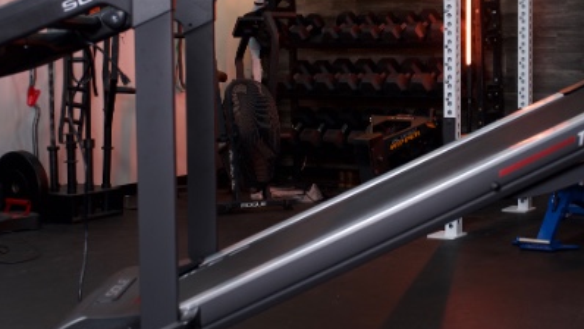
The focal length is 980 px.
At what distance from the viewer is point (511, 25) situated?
719cm

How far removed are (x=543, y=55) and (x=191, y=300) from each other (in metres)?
4.95

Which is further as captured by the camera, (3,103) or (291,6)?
(291,6)

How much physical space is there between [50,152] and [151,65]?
3.91m

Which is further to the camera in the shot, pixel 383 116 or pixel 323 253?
pixel 383 116

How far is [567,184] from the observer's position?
8.40 feet

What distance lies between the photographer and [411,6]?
300 inches

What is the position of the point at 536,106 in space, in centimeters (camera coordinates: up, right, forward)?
(19, 81, 318)

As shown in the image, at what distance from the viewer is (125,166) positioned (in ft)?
24.4

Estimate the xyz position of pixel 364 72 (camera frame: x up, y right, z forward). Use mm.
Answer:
(691, 548, 7335)

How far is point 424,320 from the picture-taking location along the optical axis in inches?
149

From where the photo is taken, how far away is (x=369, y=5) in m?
7.82

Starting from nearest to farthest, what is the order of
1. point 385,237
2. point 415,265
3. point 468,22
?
point 385,237, point 415,265, point 468,22

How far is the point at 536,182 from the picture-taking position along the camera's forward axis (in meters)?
2.56

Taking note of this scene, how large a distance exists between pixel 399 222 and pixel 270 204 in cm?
422

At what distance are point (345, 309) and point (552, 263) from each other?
4.12 ft

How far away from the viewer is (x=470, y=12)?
571cm

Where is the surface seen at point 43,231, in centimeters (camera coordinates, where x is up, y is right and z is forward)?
(-39, -145, 595)

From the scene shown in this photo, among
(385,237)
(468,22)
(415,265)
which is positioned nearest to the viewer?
(385,237)

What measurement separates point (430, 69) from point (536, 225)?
1851mm

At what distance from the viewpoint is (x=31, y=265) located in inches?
197

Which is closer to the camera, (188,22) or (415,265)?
(188,22)

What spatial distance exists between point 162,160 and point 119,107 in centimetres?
479
